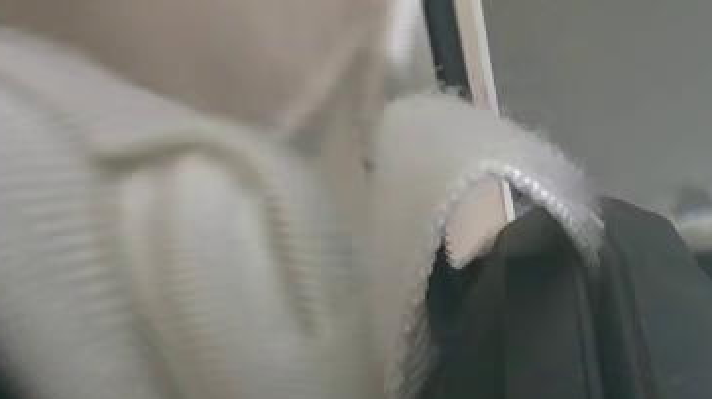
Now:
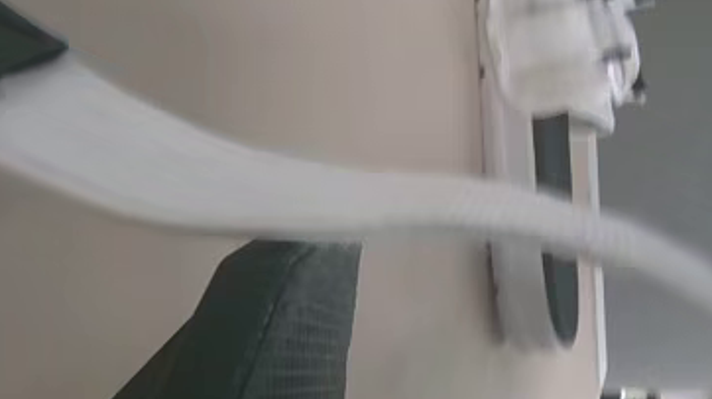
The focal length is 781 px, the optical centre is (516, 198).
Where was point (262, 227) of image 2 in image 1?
moved
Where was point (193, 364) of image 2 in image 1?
on the gripper
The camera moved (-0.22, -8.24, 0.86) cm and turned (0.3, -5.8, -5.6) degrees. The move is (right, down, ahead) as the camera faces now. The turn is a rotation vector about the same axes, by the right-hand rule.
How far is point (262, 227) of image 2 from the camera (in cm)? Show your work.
Same point in image 1: it moved, so can't triangulate
Depth by eye ≈ 7.9 cm
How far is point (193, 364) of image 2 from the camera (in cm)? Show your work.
Same point in image 1: it moves with the camera, so can't triangulate
Depth by eye ≈ 6.5 cm
